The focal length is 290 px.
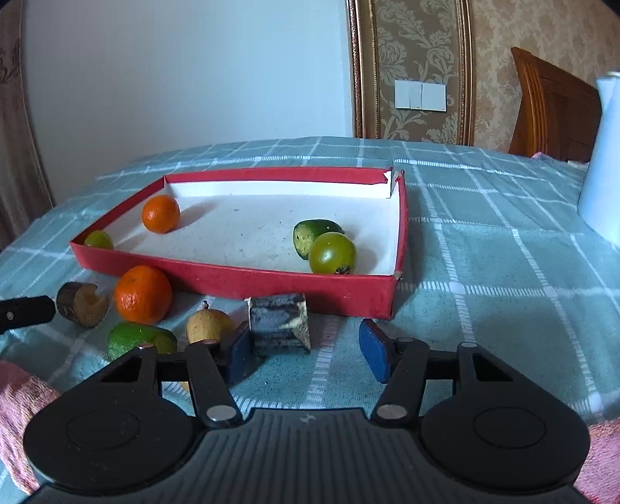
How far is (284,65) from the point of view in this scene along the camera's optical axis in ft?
2.421

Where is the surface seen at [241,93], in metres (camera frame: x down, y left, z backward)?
(-0.512, 0.204, -0.779)

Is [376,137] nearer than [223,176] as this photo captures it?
No

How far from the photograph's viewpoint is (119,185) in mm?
495

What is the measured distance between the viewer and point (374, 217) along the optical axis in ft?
0.916

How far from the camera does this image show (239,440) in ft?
0.155

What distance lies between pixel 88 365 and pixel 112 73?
1.026m

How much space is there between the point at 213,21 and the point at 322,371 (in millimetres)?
970

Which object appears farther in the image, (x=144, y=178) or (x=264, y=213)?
(x=144, y=178)

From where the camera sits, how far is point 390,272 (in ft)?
0.680

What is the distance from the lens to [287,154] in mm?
516

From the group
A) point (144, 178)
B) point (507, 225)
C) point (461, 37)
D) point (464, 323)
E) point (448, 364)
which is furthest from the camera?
point (461, 37)

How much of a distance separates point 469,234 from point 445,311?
0.385 ft

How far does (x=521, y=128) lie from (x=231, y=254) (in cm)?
108.5

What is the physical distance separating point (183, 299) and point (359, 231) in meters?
0.162

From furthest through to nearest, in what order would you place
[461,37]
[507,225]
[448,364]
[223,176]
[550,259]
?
1. [461,37]
2. [223,176]
3. [507,225]
4. [550,259]
5. [448,364]

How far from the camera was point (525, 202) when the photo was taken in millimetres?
310

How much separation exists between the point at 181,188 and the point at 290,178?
0.163m

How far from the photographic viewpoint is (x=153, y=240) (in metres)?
0.280

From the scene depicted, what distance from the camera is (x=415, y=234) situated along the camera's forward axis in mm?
256

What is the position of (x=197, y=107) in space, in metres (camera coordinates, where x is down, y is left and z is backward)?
(-0.482, 0.351, -0.792)

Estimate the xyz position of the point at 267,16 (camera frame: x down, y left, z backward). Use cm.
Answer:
(-72.9, 11.8, -64.1)

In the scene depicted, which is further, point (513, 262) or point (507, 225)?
point (507, 225)
